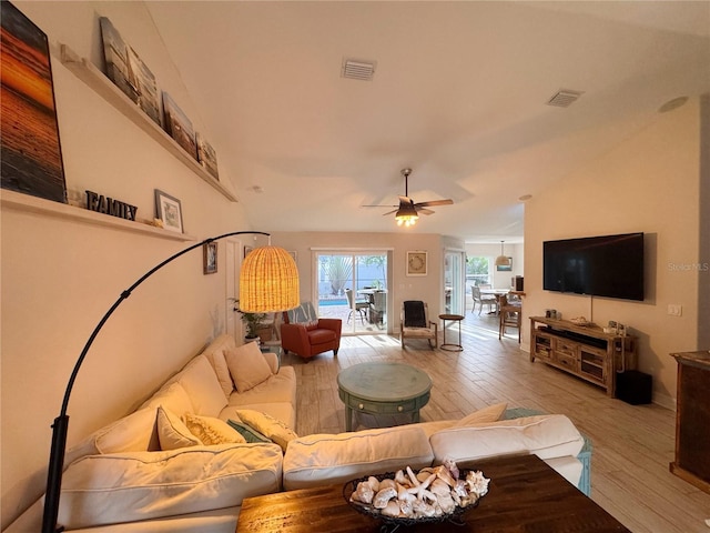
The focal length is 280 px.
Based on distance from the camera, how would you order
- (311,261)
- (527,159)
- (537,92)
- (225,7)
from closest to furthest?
(225,7) → (537,92) → (527,159) → (311,261)

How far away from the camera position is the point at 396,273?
6.81 metres

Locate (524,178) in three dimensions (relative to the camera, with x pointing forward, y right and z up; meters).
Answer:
(4.34, 2.60, 1.36)

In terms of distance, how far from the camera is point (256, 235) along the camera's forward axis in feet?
19.8

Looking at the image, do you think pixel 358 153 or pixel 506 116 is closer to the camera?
pixel 506 116

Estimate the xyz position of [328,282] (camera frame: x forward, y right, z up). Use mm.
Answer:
(6676, -616, -380)

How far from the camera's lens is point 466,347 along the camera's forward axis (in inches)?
223

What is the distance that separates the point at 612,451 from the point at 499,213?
14.6 feet

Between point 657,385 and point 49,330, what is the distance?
5341 millimetres

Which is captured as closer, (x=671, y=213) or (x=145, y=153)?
(x=145, y=153)

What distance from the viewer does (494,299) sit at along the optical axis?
9016 millimetres

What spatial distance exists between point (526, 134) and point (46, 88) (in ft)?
13.0

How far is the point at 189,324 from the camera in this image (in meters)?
2.68

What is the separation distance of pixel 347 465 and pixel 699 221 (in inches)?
165

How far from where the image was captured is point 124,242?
5.44 feet

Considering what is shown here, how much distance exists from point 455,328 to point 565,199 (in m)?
4.02

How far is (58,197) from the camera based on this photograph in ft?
3.75

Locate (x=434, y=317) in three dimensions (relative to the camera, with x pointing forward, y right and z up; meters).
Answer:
(6.93, 1.94, -1.24)

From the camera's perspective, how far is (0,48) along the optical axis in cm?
90

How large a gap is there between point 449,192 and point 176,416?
4.62 m

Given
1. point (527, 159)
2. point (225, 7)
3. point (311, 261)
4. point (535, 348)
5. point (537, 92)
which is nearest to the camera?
point (225, 7)

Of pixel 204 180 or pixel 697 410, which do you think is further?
pixel 204 180

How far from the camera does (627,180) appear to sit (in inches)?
141
